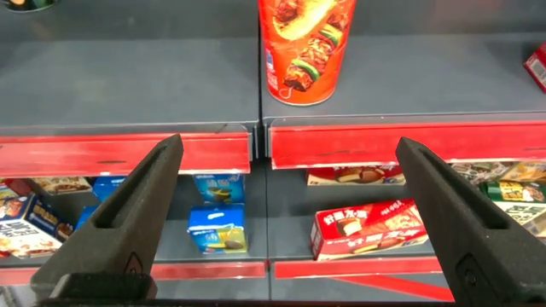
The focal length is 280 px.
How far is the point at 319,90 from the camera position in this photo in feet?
0.816

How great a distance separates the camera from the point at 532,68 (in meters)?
0.281

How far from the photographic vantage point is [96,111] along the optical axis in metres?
0.260

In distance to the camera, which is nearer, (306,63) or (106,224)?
(106,224)

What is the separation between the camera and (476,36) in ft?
1.077

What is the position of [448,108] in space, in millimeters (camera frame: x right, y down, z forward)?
(162, -41, 256)

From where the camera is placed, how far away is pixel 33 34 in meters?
0.345

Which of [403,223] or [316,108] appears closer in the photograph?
[316,108]

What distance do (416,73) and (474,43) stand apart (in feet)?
0.333

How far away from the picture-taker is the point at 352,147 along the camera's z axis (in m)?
0.255

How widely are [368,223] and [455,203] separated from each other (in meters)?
0.453

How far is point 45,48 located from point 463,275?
438 millimetres

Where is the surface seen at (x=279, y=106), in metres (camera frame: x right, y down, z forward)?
(0.006, -0.043, 0.260)

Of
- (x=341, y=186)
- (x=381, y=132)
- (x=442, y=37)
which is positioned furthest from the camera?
(x=341, y=186)

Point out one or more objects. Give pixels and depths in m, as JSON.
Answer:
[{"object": "red cardboard chip tube", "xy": [304, 47], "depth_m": 0.218}]

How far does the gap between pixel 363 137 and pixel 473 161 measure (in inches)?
4.34

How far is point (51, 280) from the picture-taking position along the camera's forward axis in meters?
0.062

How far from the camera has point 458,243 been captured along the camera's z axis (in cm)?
8.4
